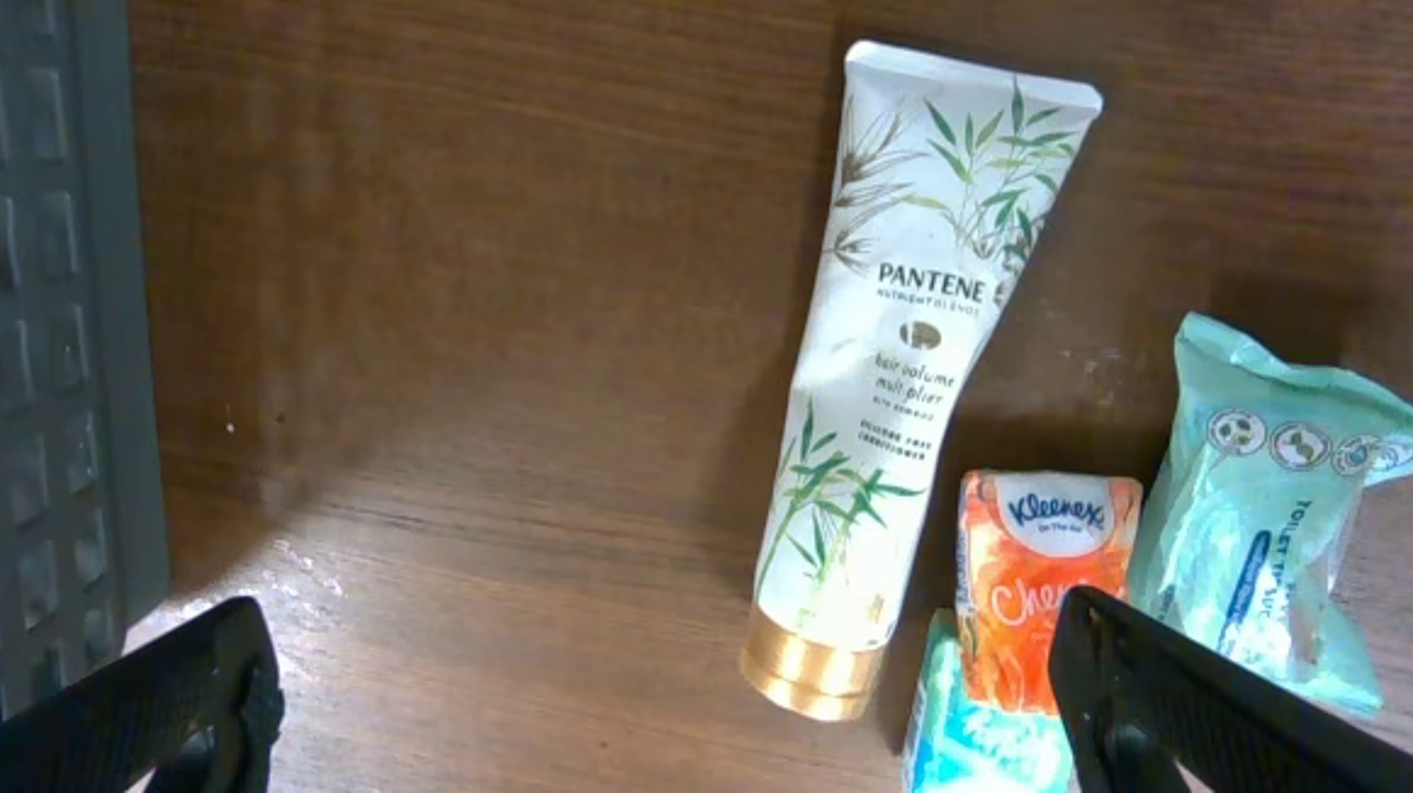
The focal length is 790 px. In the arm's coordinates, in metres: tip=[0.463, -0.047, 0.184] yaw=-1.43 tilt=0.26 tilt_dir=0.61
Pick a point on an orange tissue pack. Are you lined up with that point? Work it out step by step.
Orange tissue pack: pixel (1046, 524)
Going straight down, the gripper lands at: (731, 335)
Gap right in the image ≈ 0.104 m
Gap up in the image ≈ -0.052 m
Image right, in the arm's axes = (cos(yaw), sin(yaw)) = (cos(-1.43), sin(-1.43)) = (0.140, -0.990)
Image up, in the arm's axes = (-sin(yaw), cos(yaw)) = (0.990, 0.140)
Move = gap right * image right + gap up * image up = 0.104 * (0.140, -0.990) + (-0.052) * (0.990, 0.140) = (-0.037, -0.110) m
Target = tip + move = (0.463, -0.047) + (-0.037, -0.110) = (0.426, -0.157) m
Distance to move = sqrt((-0.037)^2 + (-0.110)^2) = 0.116 m
Lined up (within 0.02 m)? 0.116 >= 0.02, so no
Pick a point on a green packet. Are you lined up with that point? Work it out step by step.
Green packet: pixel (1295, 436)
Going straight down, the gripper lands at: (731, 335)
Gap right in the image ≈ 0.163 m
Gap up in the image ≈ -0.016 m
Image right, in the arm's axes = (cos(yaw), sin(yaw)) = (cos(-1.43), sin(-1.43)) = (0.140, -0.990)
Image up, in the arm's axes = (-sin(yaw), cos(yaw)) = (0.990, 0.140)
Move = gap right * image right + gap up * image up = 0.163 * (0.140, -0.990) + (-0.016) * (0.990, 0.140) = (0.007, -0.164) m
Target = tip + move = (0.463, -0.047) + (0.007, -0.164) = (0.470, -0.211) m
Distance to move = sqrt(0.007^2 + (-0.164)^2) = 0.164 m
Lined up (within 0.02 m)? 0.164 >= 0.02, so no
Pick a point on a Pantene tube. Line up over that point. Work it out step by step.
Pantene tube: pixel (961, 132)
Going straight down, the gripper lands at: (731, 335)
Gap right in the image ≈ 0.068 m
Gap up in the image ≈ 0.068 m
Image right, in the arm's axes = (cos(yaw), sin(yaw)) = (cos(-1.43), sin(-1.43)) = (0.140, -0.990)
Image up, in the arm's axes = (-sin(yaw), cos(yaw)) = (0.990, 0.140)
Move = gap right * image right + gap up * image up = 0.068 * (0.140, -0.990) + 0.068 * (0.990, 0.140) = (0.077, -0.058) m
Target = tip + move = (0.463, -0.047) + (0.077, -0.058) = (0.540, -0.105) m
Distance to move = sqrt(0.077^2 + (-0.058)^2) = 0.096 m
Already lined up (within 0.02 m)? 0.096 >= 0.02, so no
